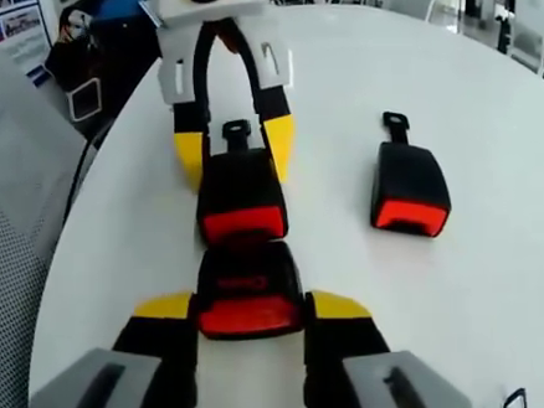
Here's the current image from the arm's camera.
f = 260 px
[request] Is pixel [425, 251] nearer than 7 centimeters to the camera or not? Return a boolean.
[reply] False
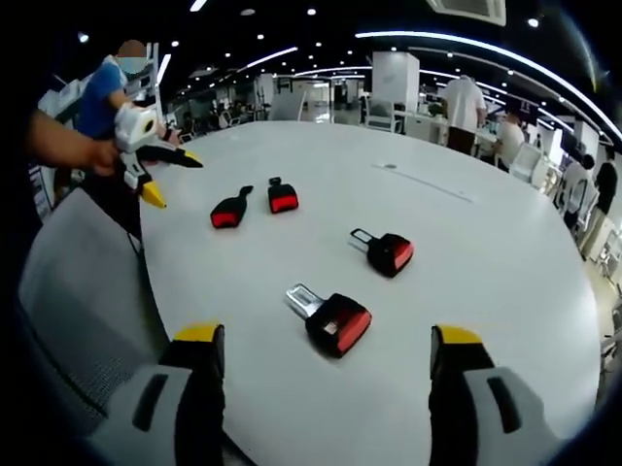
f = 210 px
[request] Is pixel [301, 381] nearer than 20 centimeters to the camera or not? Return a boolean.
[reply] True
